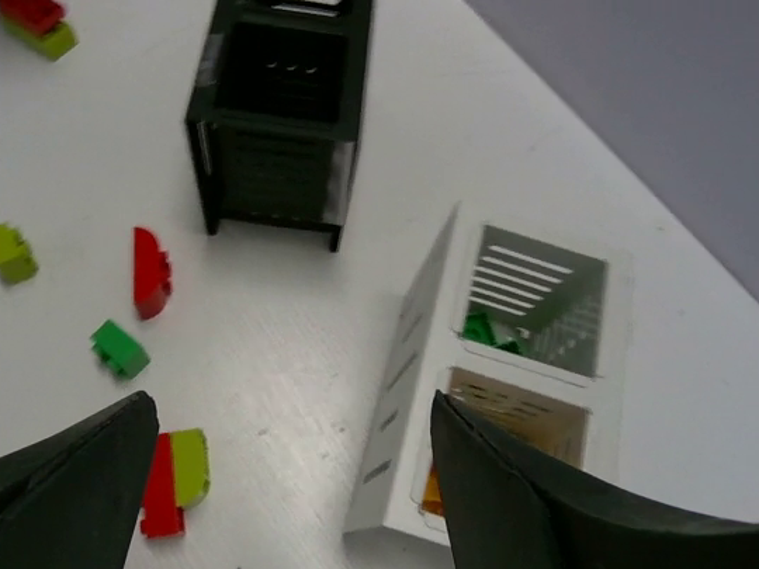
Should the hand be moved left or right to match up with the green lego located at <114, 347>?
left
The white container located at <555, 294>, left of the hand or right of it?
right
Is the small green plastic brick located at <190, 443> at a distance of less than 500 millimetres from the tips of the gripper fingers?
yes
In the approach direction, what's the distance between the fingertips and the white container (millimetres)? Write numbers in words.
one hundred sixty-nine millimetres
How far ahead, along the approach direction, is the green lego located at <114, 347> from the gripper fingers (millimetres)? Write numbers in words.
one hundred fifty-two millimetres
